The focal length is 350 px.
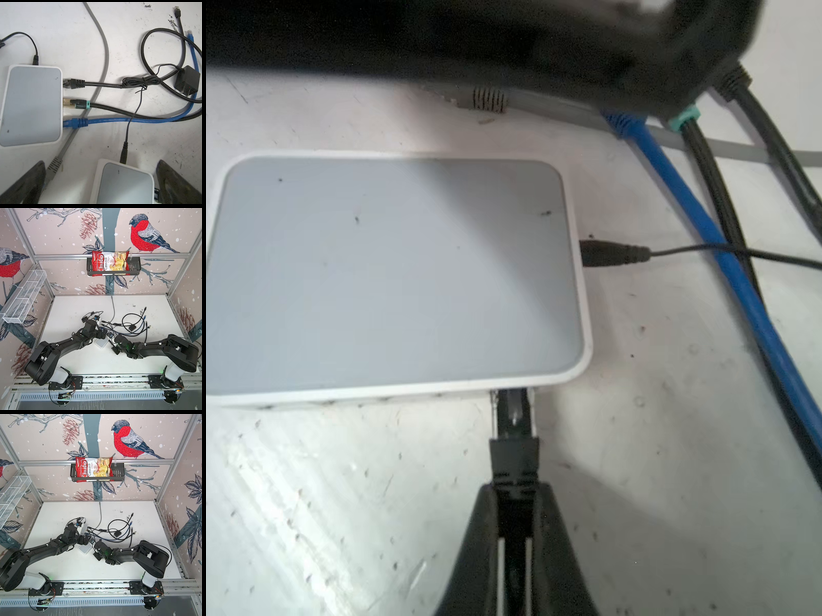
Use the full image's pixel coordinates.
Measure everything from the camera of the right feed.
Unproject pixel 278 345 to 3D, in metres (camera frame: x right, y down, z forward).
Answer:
(-0.061, 0.009, 0.090)

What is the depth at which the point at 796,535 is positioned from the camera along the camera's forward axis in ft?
0.370

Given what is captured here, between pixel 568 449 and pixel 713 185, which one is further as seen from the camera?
pixel 713 185

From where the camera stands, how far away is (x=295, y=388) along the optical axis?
8.6 centimetres

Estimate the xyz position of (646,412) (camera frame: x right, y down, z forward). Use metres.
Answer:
(0.046, 0.034, 0.120)

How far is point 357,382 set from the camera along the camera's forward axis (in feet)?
0.287

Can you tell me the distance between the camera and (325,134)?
14.2 cm

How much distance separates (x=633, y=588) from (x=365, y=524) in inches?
3.22

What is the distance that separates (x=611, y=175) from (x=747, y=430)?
106 mm

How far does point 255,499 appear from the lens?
10.2cm

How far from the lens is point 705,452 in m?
0.118

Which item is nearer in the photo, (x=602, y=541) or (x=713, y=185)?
(x=602, y=541)

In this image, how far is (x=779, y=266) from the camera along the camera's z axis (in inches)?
5.64

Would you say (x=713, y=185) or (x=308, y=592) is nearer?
(x=308, y=592)

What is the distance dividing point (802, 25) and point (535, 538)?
280 millimetres

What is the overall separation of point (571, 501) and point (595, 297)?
6.6cm

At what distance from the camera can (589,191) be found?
0.146m
